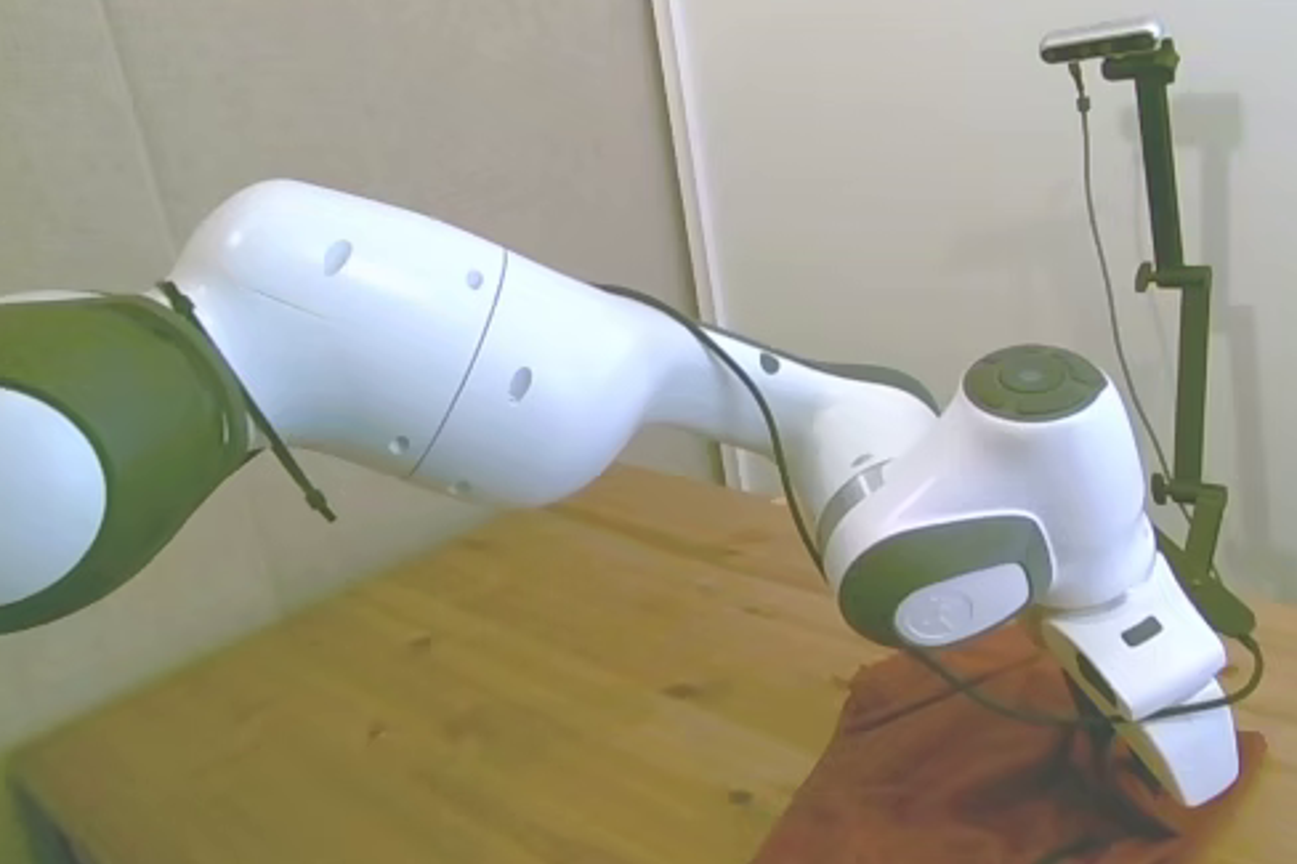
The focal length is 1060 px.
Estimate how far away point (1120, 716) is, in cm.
61.5
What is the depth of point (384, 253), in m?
0.407
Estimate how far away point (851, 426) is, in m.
0.592
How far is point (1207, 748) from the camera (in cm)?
55.4
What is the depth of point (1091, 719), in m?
0.715
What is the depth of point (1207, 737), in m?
0.552
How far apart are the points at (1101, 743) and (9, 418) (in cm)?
65.9
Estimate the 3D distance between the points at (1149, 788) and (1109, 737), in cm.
6.3
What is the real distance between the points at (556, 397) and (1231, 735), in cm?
39.8
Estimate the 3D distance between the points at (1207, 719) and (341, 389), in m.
0.453
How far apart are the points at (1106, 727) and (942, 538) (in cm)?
30.0
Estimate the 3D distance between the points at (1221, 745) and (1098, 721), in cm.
16.3
